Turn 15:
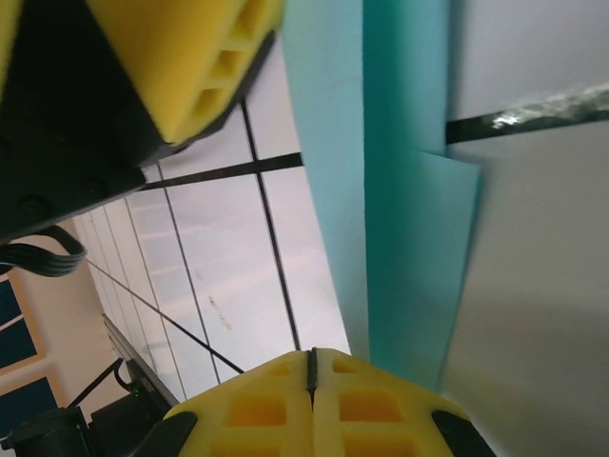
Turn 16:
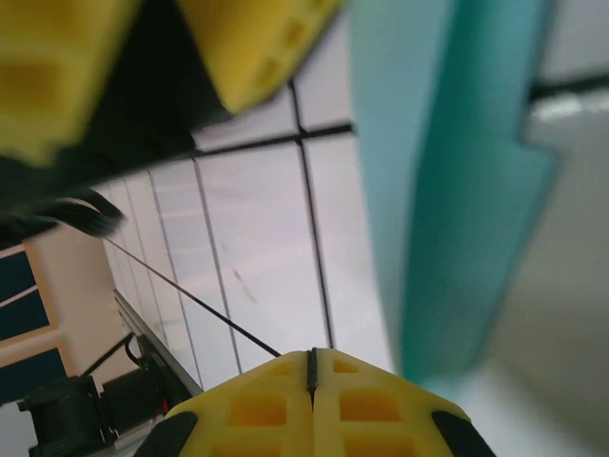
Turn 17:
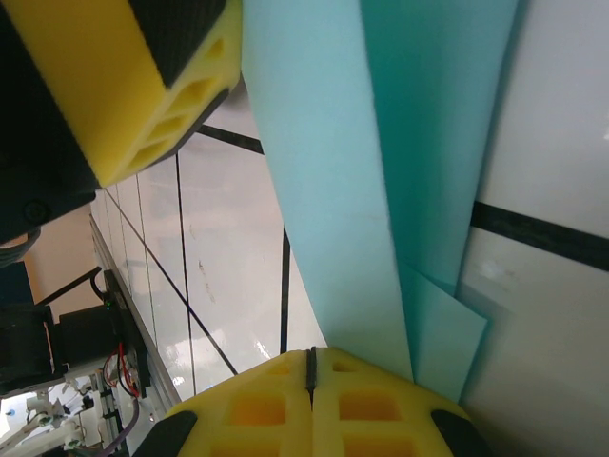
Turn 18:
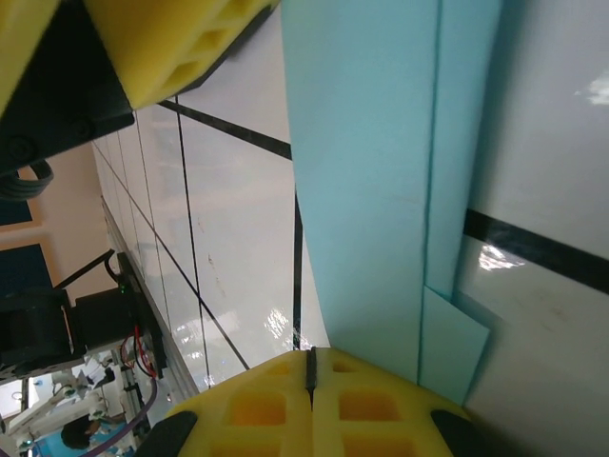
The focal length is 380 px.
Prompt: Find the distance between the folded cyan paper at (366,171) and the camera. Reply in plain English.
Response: Looks like 6.6 cm.

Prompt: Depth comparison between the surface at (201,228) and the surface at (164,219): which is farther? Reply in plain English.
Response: I think the surface at (164,219).

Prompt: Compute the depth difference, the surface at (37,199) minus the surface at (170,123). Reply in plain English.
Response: by 43.5 cm

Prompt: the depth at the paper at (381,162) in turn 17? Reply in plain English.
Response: About 6.4 cm from the camera.

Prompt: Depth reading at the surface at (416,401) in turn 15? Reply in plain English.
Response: Around 6.5 cm.

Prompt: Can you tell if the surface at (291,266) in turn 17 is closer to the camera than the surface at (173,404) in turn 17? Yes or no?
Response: yes

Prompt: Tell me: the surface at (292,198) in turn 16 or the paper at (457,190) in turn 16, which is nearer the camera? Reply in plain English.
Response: That would be the paper at (457,190) in turn 16.

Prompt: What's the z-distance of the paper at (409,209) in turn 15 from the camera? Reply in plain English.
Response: I'd say 7.3 cm.

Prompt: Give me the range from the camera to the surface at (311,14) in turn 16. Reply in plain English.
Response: The camera is 8.8 cm from the surface at (311,14) in turn 16.

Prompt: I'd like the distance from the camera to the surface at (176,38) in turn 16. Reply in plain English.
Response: Around 9.5 cm.

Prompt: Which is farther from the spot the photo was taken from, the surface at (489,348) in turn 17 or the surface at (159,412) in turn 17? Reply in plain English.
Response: The surface at (159,412) in turn 17 is deeper.

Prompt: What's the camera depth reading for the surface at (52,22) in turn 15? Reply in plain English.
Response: Depth: 9.4 cm.

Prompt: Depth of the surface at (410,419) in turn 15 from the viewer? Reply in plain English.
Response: Depth: 6.0 cm.

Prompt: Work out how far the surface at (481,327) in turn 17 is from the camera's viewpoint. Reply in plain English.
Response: I'd say 6.0 cm.

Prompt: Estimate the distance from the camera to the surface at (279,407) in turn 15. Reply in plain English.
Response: The surface at (279,407) in turn 15 sits about 7.1 cm away.

